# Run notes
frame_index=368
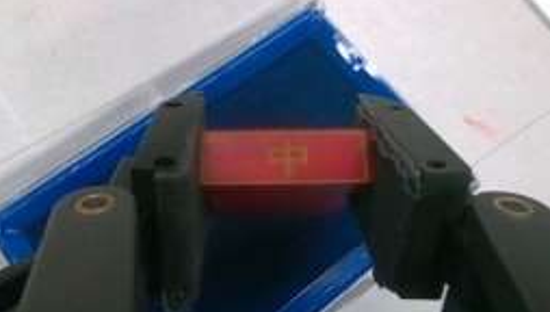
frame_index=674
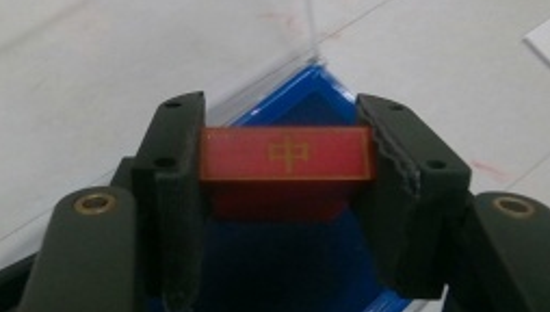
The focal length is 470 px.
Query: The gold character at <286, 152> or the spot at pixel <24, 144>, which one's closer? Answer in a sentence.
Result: It looks like the gold character at <286, 152> is nearer.
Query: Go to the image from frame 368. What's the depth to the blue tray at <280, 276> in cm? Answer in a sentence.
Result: I'd estimate 14.1 cm.
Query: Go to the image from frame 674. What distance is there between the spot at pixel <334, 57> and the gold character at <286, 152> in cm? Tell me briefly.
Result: Best guess: 10.8 cm.
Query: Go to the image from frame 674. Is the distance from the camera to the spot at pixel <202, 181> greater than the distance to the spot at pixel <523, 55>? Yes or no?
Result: No
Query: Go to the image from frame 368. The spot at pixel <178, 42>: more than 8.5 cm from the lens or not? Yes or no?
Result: Yes
